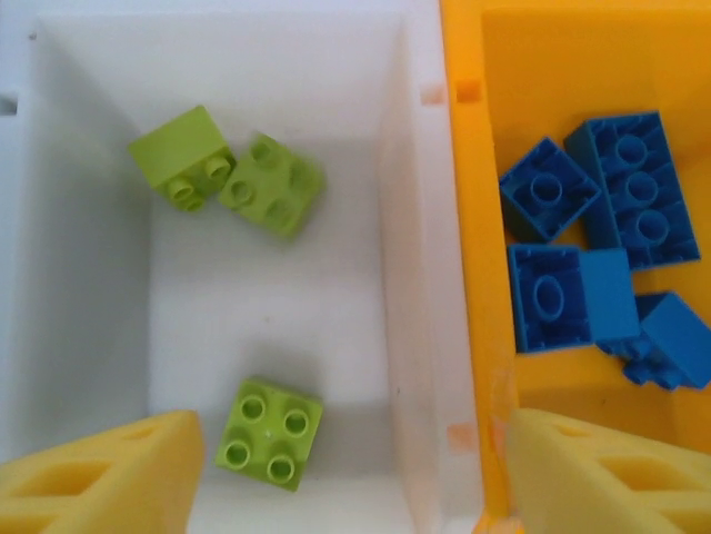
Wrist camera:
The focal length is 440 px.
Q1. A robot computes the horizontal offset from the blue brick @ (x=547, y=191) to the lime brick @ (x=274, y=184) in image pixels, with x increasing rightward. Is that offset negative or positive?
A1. negative

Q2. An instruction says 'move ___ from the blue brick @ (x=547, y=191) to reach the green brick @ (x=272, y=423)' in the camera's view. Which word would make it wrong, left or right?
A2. right

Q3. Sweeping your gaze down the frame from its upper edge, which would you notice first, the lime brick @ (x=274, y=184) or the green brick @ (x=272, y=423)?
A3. the lime brick

